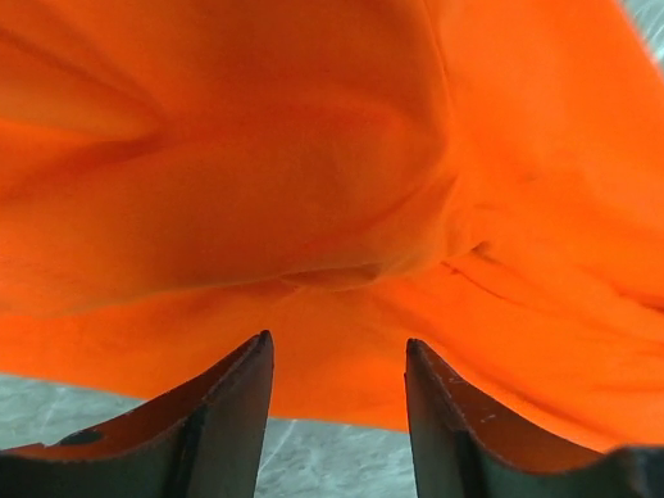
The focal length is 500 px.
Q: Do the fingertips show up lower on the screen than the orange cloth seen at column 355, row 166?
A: Yes.
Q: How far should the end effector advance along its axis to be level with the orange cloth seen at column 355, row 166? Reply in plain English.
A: Only counting the approach direction, the orange cloth is forward of the fingertip plane by 0.05 metres.
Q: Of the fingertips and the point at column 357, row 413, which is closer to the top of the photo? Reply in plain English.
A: The fingertips are nearer the top of the photo than the point at column 357, row 413.
